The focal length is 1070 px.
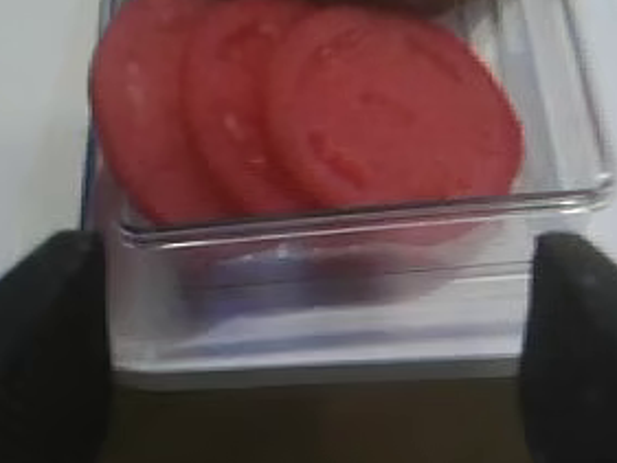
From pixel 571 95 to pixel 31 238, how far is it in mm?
170

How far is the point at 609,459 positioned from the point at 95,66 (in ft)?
0.736

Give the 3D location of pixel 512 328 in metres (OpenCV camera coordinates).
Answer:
(0.058, 0.027, 0.312)

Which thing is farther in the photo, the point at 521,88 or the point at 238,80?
the point at 521,88

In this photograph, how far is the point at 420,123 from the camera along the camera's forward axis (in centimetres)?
31.8

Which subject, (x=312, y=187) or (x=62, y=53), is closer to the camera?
(x=312, y=187)

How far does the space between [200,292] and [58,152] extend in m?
0.071

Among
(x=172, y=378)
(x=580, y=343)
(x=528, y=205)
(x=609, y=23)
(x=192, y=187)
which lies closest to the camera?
(x=580, y=343)

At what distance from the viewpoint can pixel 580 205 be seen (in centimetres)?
27.0

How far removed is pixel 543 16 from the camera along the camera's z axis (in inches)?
13.71

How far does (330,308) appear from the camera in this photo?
12.60 inches

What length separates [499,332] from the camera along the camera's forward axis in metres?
0.312

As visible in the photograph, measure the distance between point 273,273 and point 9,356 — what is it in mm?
228

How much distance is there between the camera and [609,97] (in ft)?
1.116

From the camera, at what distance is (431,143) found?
31.6cm

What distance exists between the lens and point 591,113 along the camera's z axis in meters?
0.282

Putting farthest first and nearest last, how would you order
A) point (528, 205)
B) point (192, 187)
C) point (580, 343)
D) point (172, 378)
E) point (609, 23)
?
point (609, 23) > point (172, 378) > point (192, 187) > point (528, 205) > point (580, 343)

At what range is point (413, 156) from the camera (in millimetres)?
311

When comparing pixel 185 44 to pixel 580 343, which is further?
pixel 185 44

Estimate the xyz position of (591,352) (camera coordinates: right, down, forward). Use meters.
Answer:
(0.025, 0.011, 0.098)

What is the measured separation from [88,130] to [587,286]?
24.1 centimetres

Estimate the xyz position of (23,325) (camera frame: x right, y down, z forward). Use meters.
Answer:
(-0.024, 0.008, 0.094)

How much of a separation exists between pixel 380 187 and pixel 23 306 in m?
0.210
